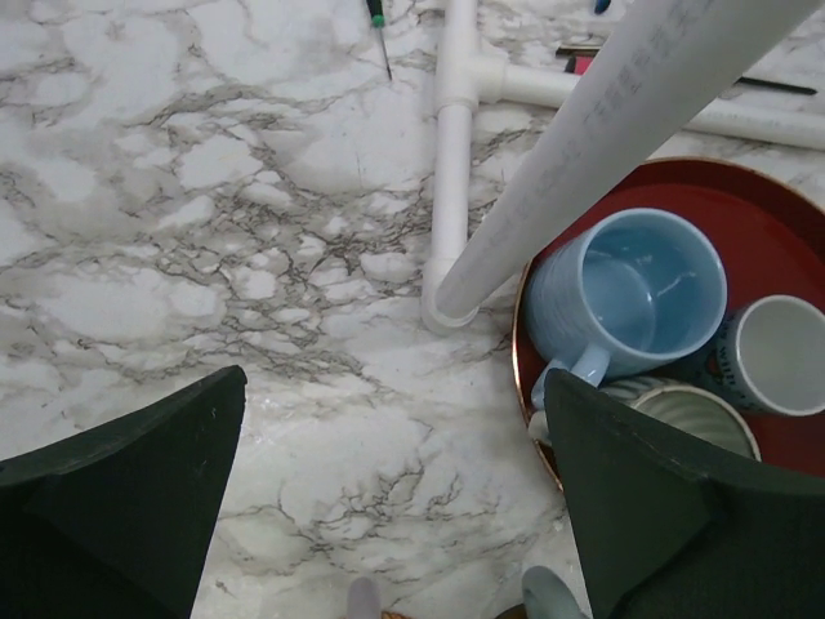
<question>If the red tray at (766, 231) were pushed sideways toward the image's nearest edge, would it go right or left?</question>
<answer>Right</answer>
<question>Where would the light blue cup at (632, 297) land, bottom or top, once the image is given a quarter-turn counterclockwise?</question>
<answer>Top</answer>
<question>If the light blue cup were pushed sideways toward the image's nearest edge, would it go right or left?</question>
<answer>Right</answer>
